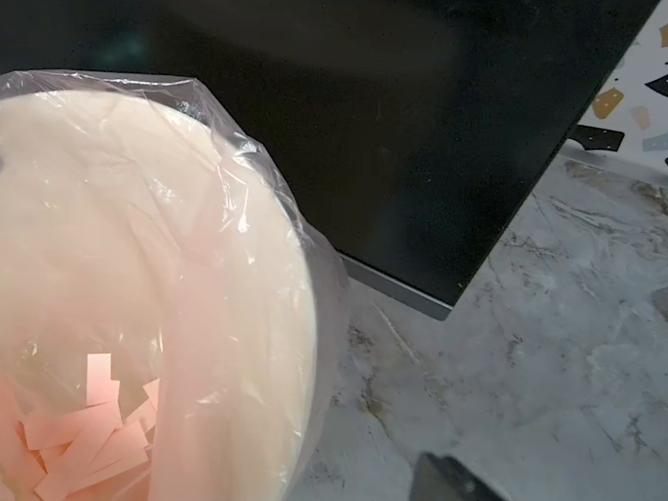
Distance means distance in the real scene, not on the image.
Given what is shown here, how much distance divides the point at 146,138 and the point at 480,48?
179mm

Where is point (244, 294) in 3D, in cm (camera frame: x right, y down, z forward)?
(-4.3, 2.0, 24.5)

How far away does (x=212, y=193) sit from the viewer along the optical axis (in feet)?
0.877

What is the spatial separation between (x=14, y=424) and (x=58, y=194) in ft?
0.542

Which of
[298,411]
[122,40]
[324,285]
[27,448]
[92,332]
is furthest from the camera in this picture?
[92,332]

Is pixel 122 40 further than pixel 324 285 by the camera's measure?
Yes

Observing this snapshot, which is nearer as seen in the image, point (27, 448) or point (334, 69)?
point (334, 69)

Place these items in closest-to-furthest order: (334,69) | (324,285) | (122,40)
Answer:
(324,285) → (334,69) → (122,40)

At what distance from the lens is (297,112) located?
30.2 centimetres

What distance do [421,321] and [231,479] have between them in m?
0.398

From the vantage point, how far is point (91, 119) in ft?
0.916

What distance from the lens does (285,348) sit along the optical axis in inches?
8.78

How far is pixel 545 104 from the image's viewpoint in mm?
259

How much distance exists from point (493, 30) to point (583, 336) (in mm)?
434

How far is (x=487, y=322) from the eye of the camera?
598mm

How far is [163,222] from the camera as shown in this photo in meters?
0.343

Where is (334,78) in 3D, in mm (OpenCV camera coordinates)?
(-1, -86, 281)

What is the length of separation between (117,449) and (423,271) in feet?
0.823

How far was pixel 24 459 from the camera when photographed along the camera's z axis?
0.333 metres

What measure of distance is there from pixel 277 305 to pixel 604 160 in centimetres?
63.5

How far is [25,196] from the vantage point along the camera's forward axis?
0.291 metres

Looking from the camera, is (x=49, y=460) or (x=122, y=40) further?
(x=49, y=460)

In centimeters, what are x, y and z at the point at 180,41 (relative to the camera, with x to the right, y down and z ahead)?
(-9.2, -12.0, 29.6)
